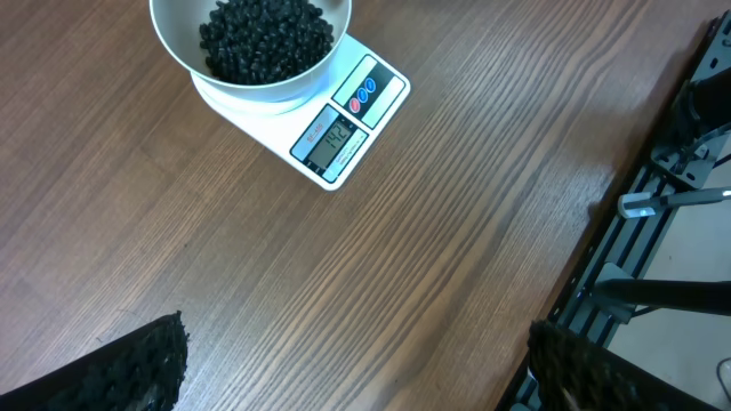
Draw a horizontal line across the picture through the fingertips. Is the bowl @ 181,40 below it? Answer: no
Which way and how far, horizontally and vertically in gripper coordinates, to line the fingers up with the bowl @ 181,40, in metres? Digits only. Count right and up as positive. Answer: -0.165, 0.061
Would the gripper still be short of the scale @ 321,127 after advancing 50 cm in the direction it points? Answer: no
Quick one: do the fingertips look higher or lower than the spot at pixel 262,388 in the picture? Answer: higher
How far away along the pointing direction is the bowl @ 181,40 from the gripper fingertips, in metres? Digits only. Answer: 0.286
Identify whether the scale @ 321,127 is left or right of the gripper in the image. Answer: left
